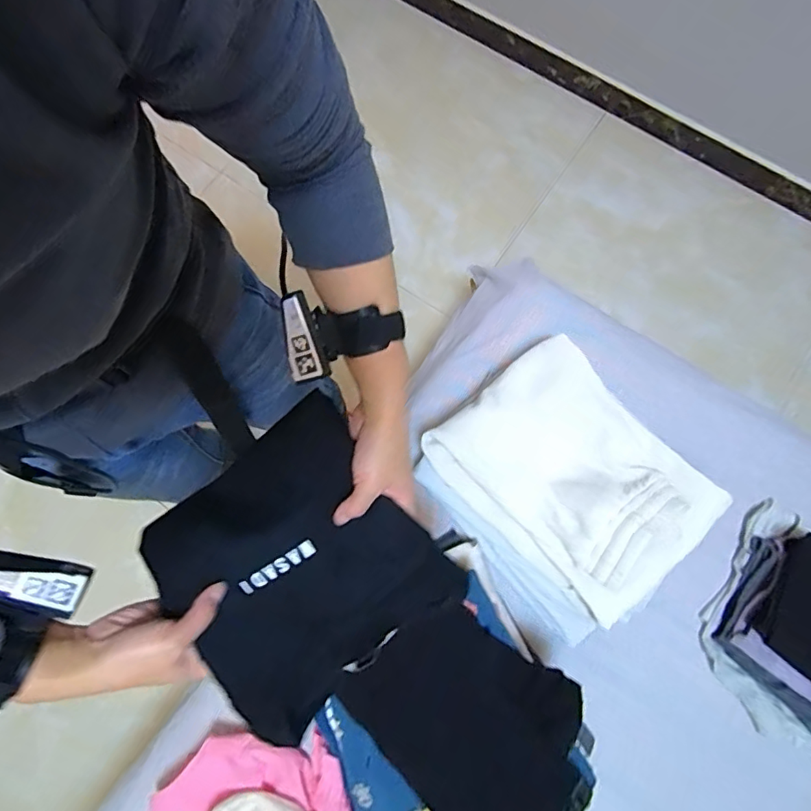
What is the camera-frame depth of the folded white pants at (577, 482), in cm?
70.0
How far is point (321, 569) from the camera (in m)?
0.429
